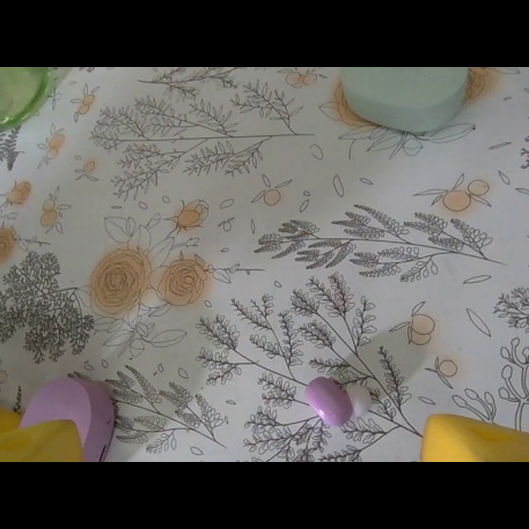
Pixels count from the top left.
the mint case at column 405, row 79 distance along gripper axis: 15.6 cm.
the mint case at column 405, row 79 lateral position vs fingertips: Right 7.4 cm.
